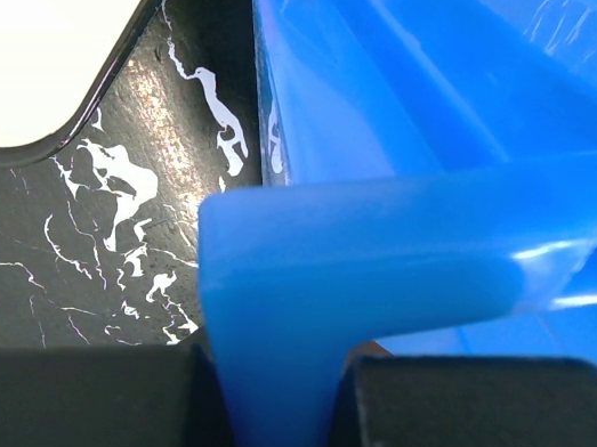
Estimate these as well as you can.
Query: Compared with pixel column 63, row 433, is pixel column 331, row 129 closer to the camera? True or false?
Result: False
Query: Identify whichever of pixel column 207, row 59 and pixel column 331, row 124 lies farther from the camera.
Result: pixel column 207, row 59
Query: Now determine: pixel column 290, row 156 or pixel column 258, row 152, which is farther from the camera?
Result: pixel column 258, row 152
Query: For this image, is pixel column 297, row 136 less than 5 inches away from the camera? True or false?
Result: True
